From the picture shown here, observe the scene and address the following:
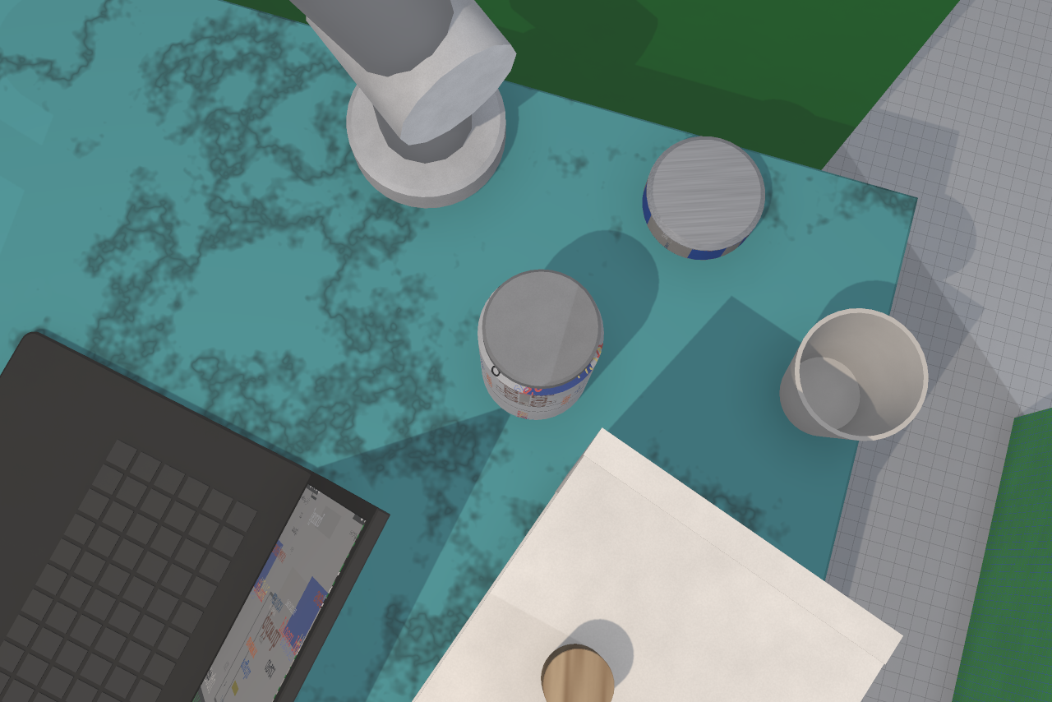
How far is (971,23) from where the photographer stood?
1591 mm

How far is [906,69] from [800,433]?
90.8 centimetres

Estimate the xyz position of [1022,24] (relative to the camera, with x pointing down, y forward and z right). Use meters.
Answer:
(-0.440, 1.592, 0.670)

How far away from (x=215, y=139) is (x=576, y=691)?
551 millimetres

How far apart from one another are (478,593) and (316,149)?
1.133ft

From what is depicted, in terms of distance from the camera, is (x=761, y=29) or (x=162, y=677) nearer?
(x=162, y=677)

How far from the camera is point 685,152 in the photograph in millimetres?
843

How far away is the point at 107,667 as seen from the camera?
79.6cm

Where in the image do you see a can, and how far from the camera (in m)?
[703,197], 0.838 m

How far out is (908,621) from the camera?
1452mm

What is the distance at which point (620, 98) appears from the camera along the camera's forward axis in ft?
4.45

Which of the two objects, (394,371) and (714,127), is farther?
(714,127)

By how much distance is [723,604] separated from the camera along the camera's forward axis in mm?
520

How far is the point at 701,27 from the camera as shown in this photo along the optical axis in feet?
3.74

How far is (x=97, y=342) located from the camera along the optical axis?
0.85m

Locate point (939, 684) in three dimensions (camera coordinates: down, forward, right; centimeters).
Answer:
(40.6, 144.0, 50.5)

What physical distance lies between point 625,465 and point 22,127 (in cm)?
58.3

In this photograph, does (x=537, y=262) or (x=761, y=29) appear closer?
(x=537, y=262)
